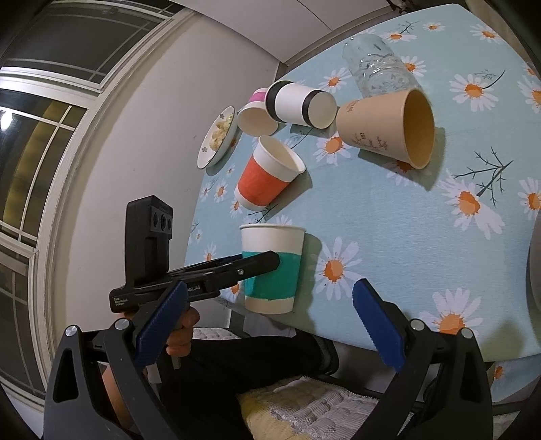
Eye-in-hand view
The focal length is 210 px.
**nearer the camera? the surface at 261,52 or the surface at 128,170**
The surface at 128,170 is closer to the camera.

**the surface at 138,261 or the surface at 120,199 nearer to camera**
Looks like the surface at 138,261.

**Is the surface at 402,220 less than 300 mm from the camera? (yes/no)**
yes

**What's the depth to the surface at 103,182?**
Its depth is about 611 mm.

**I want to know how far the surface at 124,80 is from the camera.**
The depth is 608 mm.

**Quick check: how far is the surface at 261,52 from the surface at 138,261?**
Just about 1691 mm.

